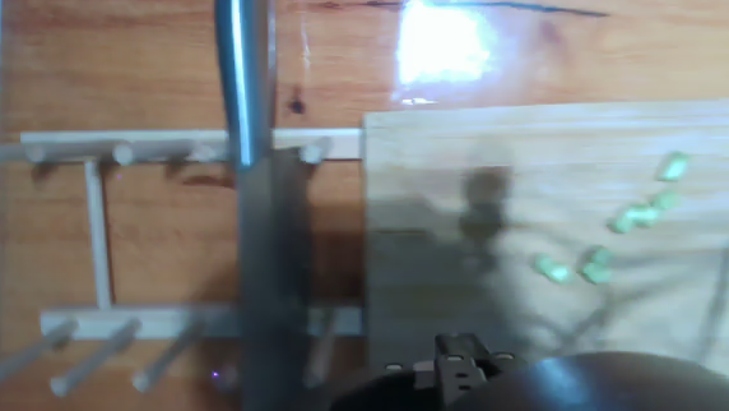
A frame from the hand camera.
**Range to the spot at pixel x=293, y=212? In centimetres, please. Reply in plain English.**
From the lens, the spot at pixel x=293, y=212 is about 34.5 cm away.

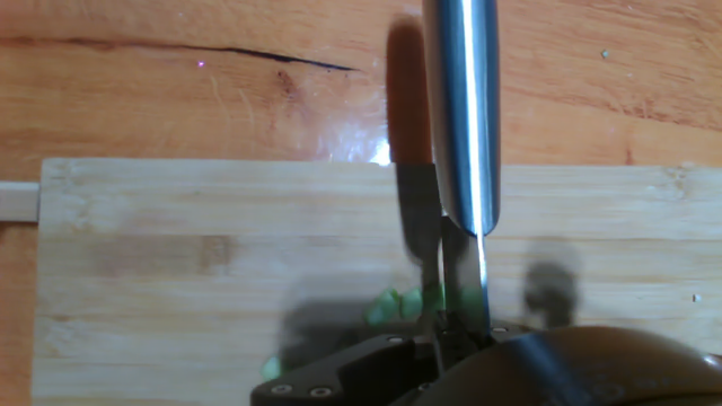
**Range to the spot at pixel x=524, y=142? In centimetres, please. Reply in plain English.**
From the lens, the spot at pixel x=524, y=142 is about 26.8 cm away.

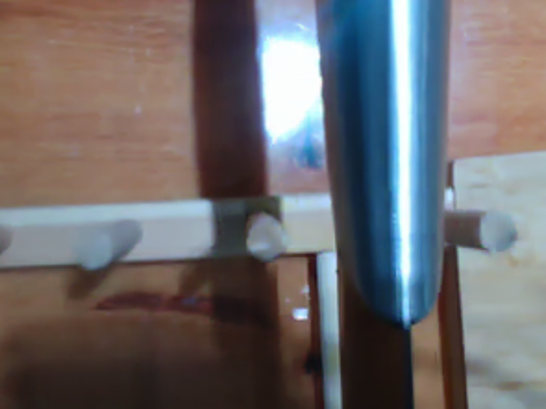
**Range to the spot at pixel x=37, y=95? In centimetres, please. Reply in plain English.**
From the lens, the spot at pixel x=37, y=95 is about 28.3 cm away.

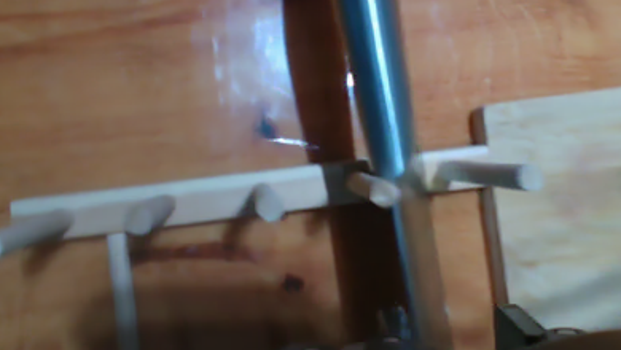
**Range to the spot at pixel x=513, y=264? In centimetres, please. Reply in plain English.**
From the lens, the spot at pixel x=513, y=264 is about 32.9 cm away.

